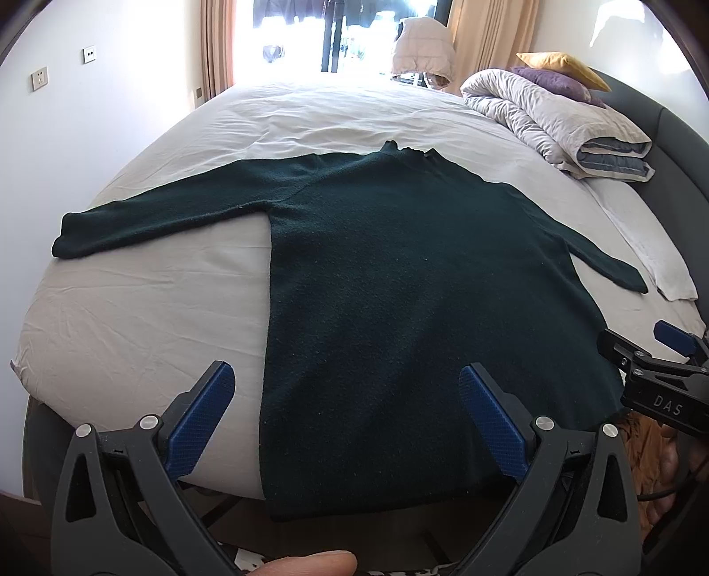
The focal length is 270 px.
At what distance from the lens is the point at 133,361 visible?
0.164m

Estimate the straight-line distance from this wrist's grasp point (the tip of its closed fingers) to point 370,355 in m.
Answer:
0.064

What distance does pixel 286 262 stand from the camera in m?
0.238

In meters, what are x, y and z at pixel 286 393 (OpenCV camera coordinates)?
(-0.041, 0.064, 0.169)

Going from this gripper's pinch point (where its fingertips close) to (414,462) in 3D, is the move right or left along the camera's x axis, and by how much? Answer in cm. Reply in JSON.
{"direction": "right", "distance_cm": 4.1}

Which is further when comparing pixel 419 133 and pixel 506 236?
pixel 419 133

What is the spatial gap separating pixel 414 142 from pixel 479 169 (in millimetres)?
142

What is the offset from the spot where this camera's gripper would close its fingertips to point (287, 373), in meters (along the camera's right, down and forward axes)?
(-0.042, 0.018, 0.047)

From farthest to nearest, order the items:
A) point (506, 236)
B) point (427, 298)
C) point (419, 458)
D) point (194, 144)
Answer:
point (194, 144), point (506, 236), point (427, 298), point (419, 458)

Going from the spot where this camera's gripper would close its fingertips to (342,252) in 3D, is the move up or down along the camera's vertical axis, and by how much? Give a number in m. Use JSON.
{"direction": "up", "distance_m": 0.073}

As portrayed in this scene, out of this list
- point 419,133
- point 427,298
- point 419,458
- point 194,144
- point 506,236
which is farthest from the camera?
point 419,133

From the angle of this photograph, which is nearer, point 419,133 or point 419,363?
point 419,363

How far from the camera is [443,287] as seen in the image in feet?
0.785

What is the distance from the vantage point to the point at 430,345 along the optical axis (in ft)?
0.661

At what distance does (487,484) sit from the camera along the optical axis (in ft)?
0.461

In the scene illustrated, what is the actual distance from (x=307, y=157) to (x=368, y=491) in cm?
40.3

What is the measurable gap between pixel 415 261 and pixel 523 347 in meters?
0.128

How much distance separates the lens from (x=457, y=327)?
0.213m

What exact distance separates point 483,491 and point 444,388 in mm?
86

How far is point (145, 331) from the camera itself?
18.2 centimetres

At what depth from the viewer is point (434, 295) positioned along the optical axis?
23.3 cm

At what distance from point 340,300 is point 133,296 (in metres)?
0.195

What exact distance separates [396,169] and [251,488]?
0.404 meters

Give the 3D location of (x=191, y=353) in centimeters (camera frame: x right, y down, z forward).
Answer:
(-11.9, 4.4, 17.9)

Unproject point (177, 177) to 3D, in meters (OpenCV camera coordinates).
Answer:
(-0.257, -0.173, 0.327)

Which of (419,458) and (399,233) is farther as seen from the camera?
(399,233)

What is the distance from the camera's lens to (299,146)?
0.408 meters
